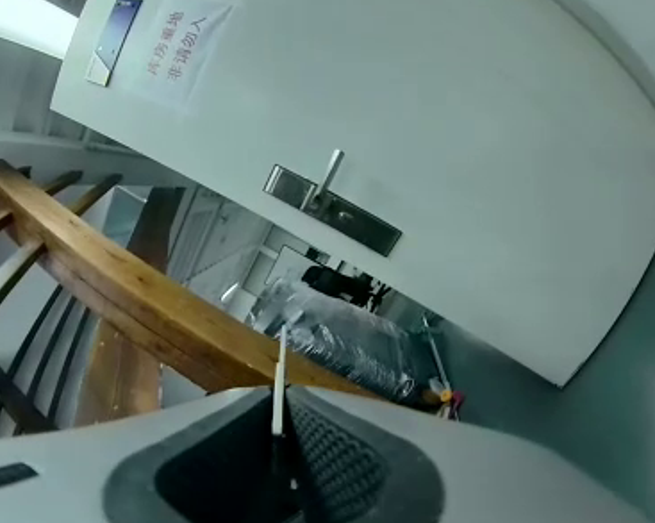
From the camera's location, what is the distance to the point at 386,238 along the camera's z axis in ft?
2.137

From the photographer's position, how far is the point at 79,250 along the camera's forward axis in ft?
1.838

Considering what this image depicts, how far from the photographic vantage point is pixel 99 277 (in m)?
0.567

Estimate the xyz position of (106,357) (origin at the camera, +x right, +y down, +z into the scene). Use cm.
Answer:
(-55.2, 25.2, 52.1)

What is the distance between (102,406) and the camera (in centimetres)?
41.9

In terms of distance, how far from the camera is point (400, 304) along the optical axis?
2.574 meters

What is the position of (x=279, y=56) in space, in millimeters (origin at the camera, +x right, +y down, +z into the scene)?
(-96, -483, 535)

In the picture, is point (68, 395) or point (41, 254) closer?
point (41, 254)

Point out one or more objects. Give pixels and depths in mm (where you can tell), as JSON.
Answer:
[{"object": "lock plate", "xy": [332, 211], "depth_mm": 639}, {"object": "key", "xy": [279, 377]}]

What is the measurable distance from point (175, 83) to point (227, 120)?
193mm

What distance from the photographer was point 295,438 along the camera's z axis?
95 millimetres

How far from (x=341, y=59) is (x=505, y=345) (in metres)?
0.870

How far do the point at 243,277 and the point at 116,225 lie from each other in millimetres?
2514

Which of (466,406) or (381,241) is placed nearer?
(381,241)

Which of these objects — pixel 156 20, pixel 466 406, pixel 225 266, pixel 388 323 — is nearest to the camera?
pixel 156 20

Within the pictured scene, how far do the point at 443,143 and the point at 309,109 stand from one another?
0.314 metres

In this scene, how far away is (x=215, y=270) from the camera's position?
4238 mm

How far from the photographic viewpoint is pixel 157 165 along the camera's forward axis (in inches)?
72.11
